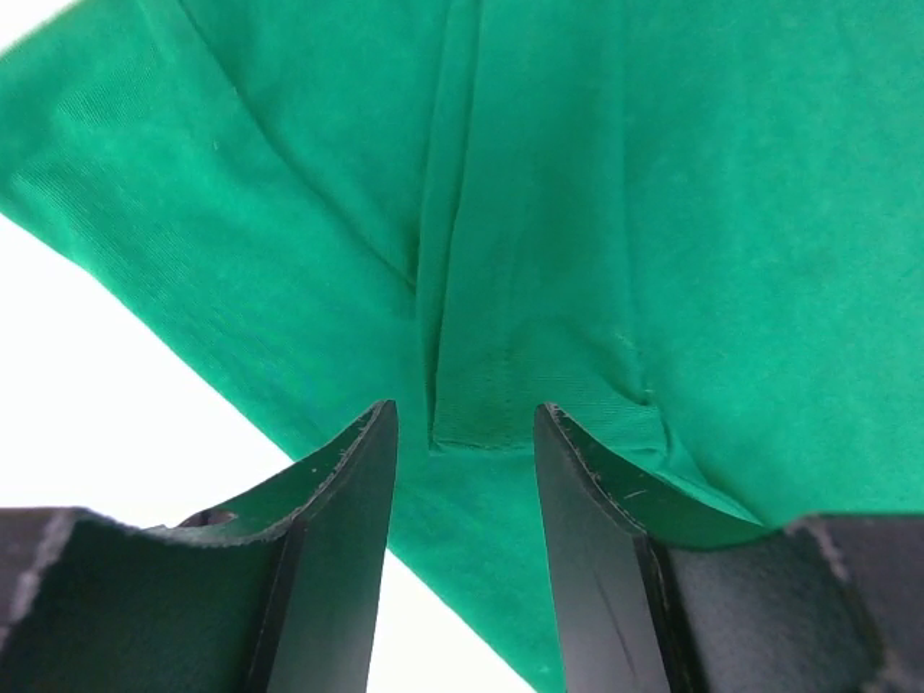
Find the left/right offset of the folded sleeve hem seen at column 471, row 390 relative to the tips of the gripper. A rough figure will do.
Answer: 2 mm to the right, more or less.
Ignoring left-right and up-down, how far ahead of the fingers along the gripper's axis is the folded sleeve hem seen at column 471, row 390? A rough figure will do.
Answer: Something like 22 mm.
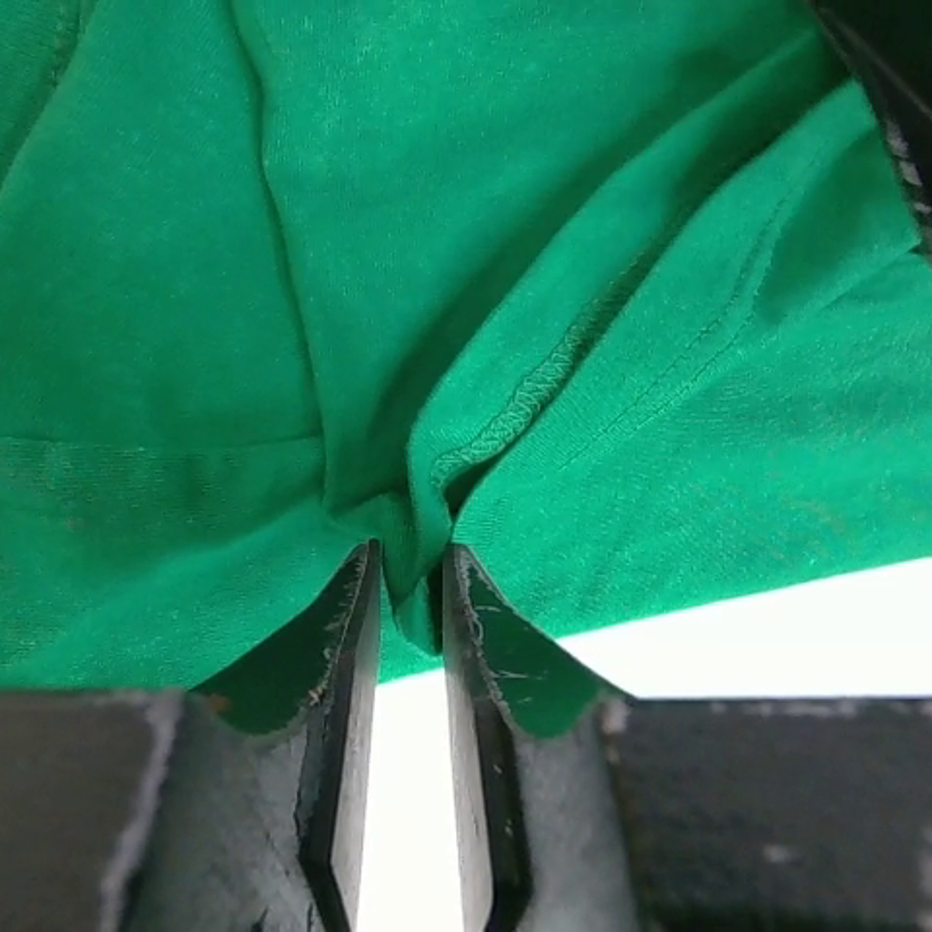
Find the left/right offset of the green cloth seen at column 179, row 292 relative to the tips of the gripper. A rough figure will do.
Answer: 41 mm to the left, more or less.
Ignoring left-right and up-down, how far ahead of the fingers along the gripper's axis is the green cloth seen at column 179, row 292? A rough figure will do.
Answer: Something like 32 mm.
